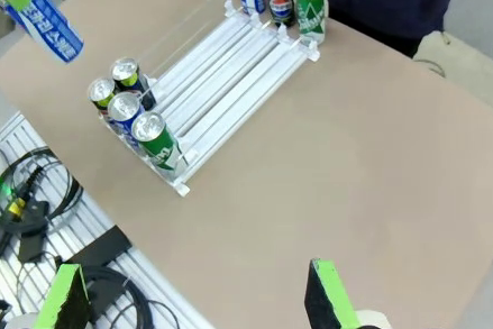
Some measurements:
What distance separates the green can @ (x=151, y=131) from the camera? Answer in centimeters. 59.4 centimeters
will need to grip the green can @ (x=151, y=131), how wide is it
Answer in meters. 0.044 meters
